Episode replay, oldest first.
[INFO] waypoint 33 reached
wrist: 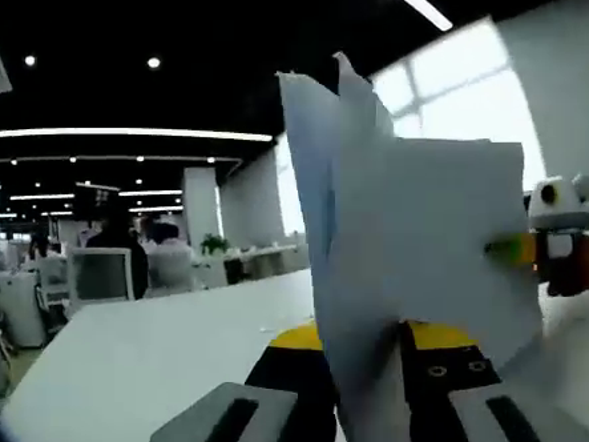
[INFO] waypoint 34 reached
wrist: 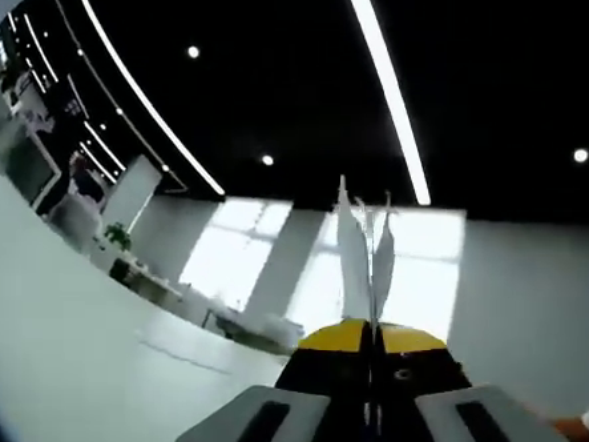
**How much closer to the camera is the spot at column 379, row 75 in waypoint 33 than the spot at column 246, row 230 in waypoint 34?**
1.31 metres

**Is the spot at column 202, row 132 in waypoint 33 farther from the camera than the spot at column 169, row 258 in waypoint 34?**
no

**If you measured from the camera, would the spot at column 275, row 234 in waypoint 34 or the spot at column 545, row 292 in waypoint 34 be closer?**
the spot at column 545, row 292 in waypoint 34

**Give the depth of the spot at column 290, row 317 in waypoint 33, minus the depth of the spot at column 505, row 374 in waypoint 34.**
-1.05 metres

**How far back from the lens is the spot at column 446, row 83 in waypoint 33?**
about 2.29 metres

